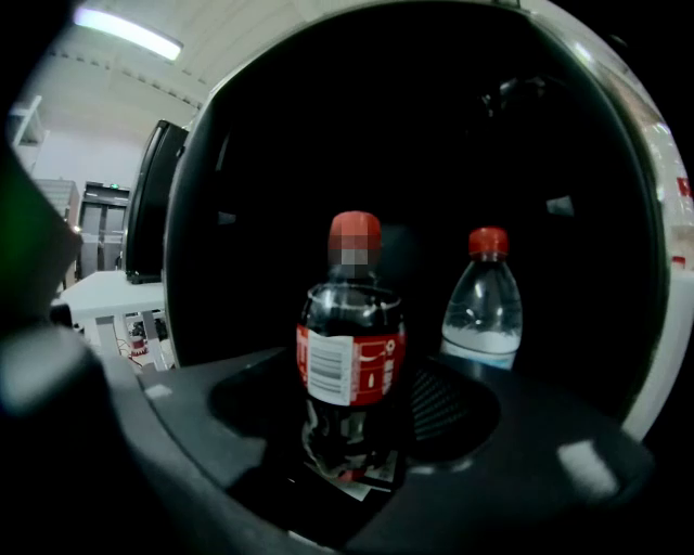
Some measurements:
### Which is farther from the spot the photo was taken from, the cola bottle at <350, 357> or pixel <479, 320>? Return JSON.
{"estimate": "pixel <479, 320>"}

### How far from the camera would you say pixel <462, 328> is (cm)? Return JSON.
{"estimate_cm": 10.0}

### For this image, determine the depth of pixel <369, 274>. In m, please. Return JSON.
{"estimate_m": 0.081}

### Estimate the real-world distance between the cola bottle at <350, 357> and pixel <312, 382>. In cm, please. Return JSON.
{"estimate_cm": 2.6}

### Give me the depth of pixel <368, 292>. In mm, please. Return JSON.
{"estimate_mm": 76}

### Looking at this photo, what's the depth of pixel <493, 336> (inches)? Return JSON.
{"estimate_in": 3.3}

